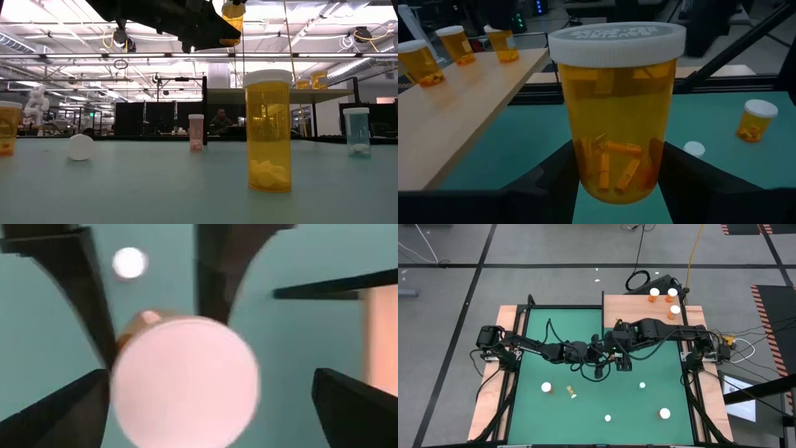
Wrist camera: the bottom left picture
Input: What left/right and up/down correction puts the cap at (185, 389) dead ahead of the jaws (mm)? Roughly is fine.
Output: 7 mm left, 11 mm down
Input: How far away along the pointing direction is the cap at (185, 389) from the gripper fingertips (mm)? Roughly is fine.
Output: 14 mm
